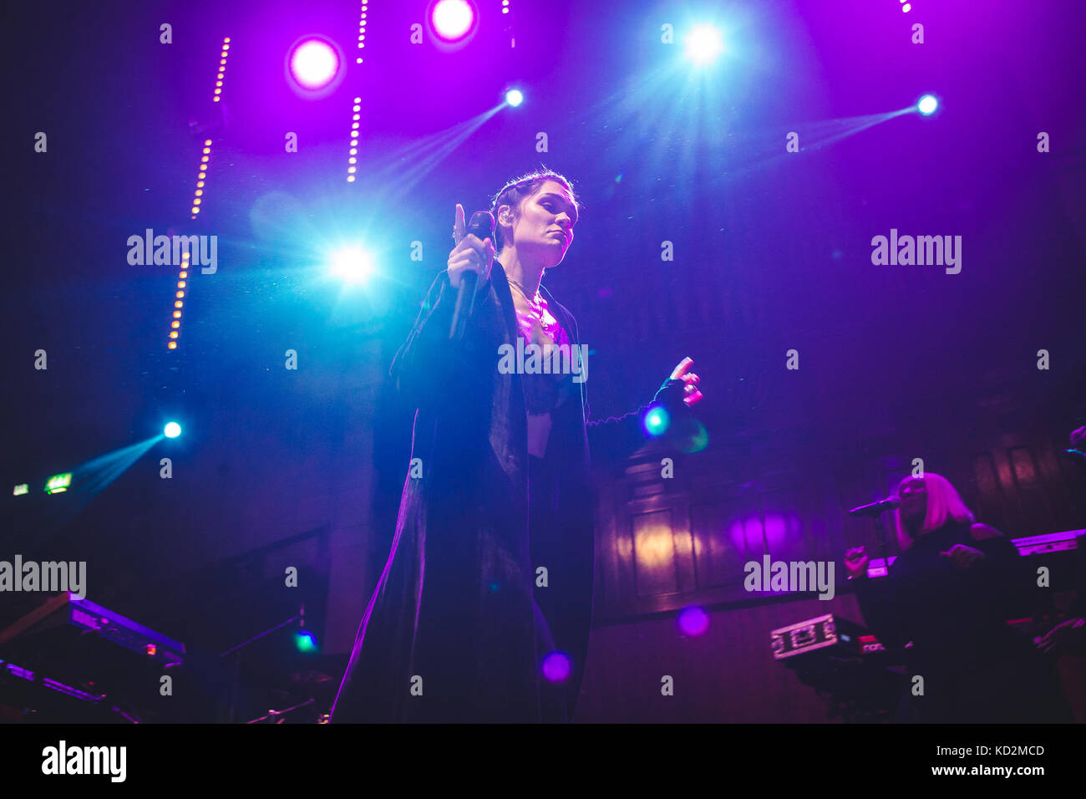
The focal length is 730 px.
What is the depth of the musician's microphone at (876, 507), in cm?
410.5
